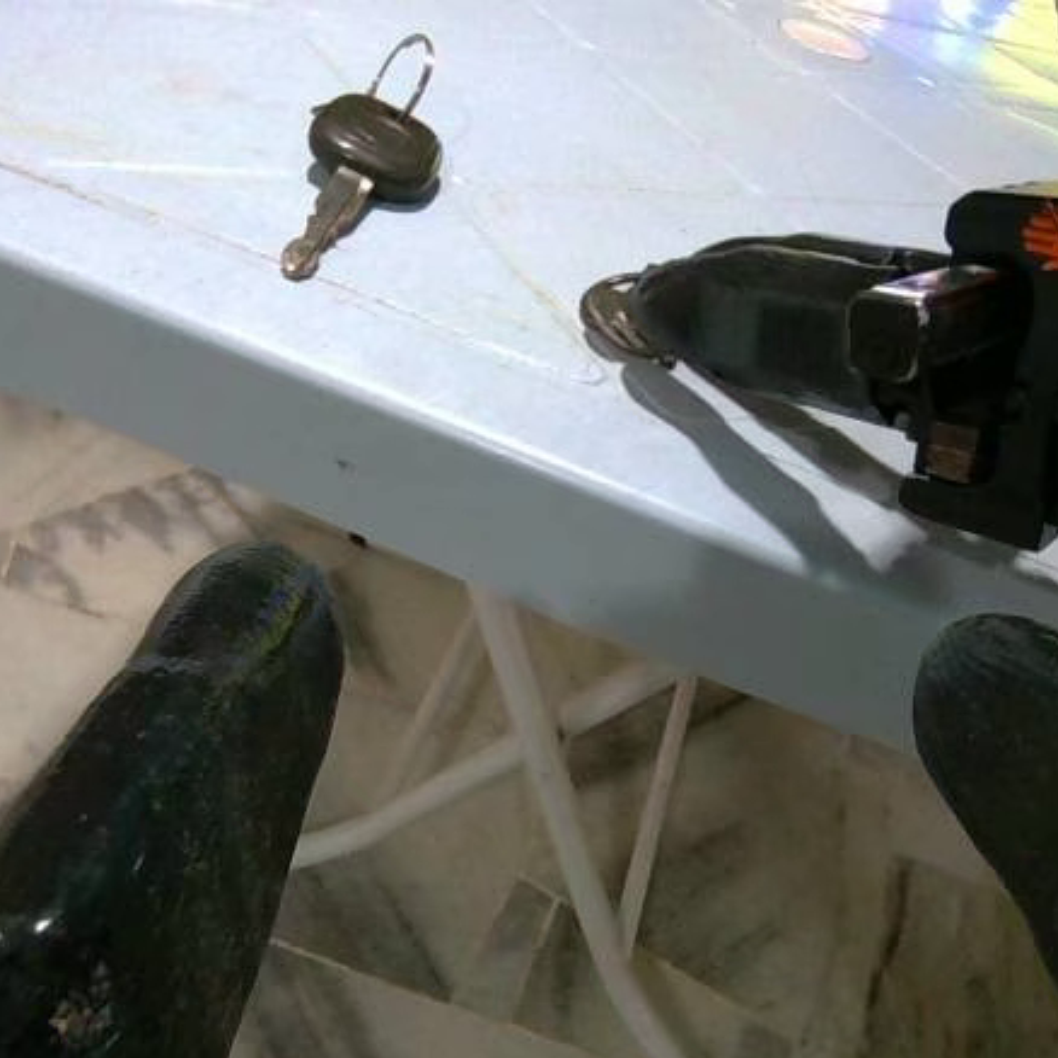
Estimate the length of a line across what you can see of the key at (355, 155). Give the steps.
True size ≈ 3.0 cm
Opposite edges: (319, 109), (392, 202)
Size in the image = √((392 − 319)² + (202 − 109)²) = 118 px
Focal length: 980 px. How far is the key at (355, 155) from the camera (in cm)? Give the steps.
Depth = focal length × true size ÷ size in the image = 980 × 3.0 ÷ 118 = 24.9 cm
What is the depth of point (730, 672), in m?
0.216
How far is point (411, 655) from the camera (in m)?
0.988
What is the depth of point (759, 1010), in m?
0.863
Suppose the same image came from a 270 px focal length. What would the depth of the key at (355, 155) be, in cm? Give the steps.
Depth = focal length × true size ÷ size in the image = 270 × 3.0 ÷ 118 = 6.9 cm
